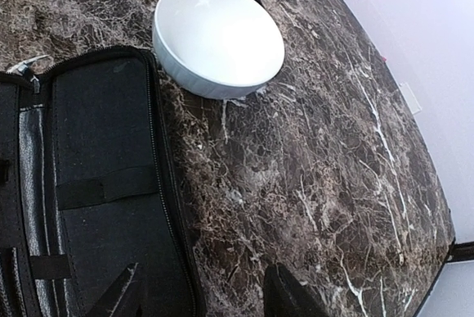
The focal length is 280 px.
1. Someone directly in front of the camera, looking back at it, wants to face the black case @ (69, 240). Should they turn left or right?
right
2. Seen through the front of a slide of this image, which side holds the black case @ (69, 240), left or right?
left
